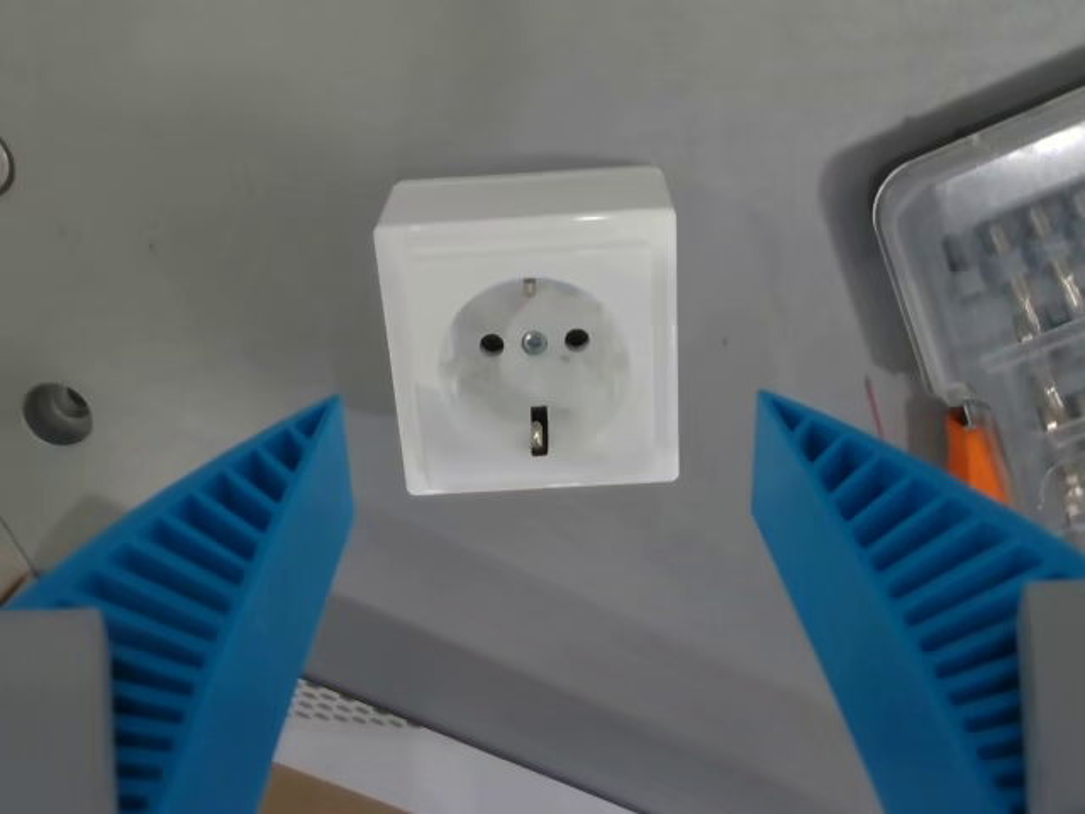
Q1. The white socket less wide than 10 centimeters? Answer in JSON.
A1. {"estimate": true}

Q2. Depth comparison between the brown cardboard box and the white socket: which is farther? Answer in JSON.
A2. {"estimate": "brown cardboard box"}

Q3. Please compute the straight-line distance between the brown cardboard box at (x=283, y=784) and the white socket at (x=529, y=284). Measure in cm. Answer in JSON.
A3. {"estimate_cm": 14.8}

